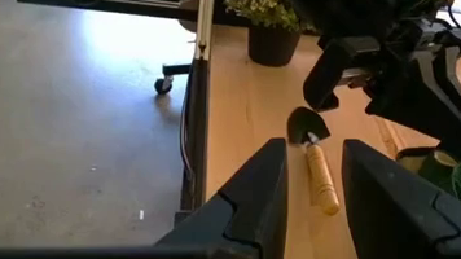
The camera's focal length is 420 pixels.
> Would pulling the wooden handle to the right bring it closer to the centre of the photo?
no
> After turning the picture upside down, would the wooden handle end up nearer the bottom edge than the wooden-handled trowel?
no
> With y growing downward, would a filter keeping objects whose y is smaller than the y of the wooden handle keep the wooden-handled trowel?
yes
